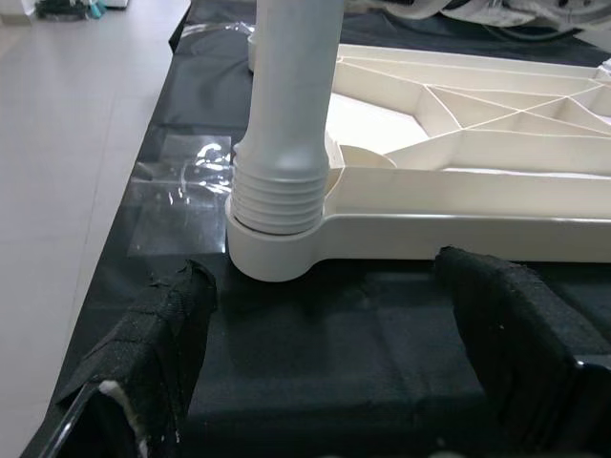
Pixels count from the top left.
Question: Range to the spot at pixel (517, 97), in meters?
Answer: 0.368

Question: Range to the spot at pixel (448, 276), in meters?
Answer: 0.098

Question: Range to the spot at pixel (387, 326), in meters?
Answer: 0.198

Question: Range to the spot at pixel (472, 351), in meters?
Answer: 0.086

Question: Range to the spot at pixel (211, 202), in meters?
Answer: 0.265

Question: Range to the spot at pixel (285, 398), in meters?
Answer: 0.170

